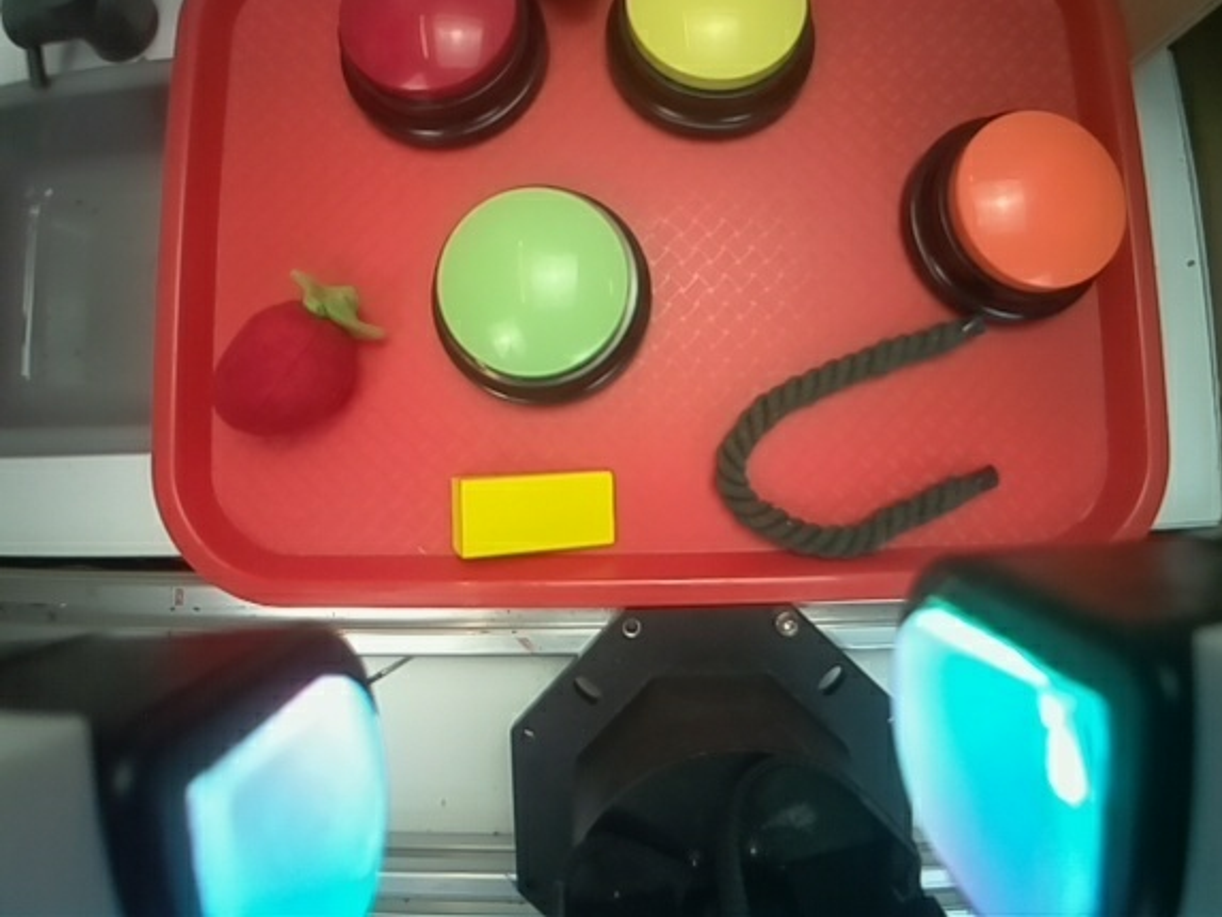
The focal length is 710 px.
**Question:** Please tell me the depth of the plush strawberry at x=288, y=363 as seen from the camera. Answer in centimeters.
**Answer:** Approximately 24.9 centimeters.

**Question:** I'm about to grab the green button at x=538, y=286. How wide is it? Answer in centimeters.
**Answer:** Approximately 8.0 centimeters.

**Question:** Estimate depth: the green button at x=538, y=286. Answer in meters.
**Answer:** It's roughly 0.255 meters from the lens.

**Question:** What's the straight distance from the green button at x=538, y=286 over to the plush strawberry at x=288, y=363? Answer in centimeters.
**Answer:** Straight line: 9.4 centimeters.

